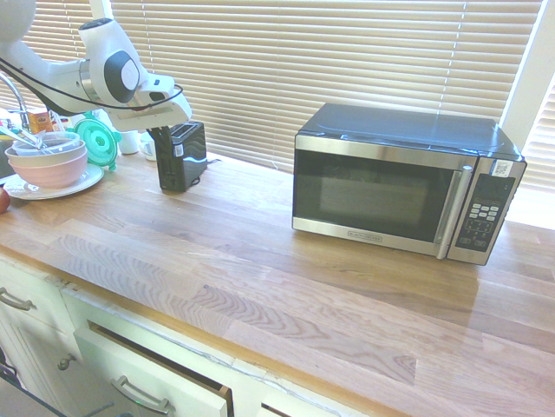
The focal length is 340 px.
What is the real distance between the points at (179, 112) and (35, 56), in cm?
28.9
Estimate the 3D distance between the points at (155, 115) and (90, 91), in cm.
19.4
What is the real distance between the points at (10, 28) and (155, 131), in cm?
41.9
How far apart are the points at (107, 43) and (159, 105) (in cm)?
17.7
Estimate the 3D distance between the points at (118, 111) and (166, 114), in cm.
11.1
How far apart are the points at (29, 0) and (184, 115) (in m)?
0.387
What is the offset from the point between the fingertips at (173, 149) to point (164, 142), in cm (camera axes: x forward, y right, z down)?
-3.8, -1.1, -1.4
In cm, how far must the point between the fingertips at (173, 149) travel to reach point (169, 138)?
5.1
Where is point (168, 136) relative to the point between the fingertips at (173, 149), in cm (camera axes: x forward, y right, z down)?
-5.2, 0.5, -2.4
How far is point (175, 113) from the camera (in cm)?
81.4
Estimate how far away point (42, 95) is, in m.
0.635
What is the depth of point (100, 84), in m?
0.625
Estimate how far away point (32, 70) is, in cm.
58.9
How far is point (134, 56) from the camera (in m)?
0.710
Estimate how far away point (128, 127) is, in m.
0.847
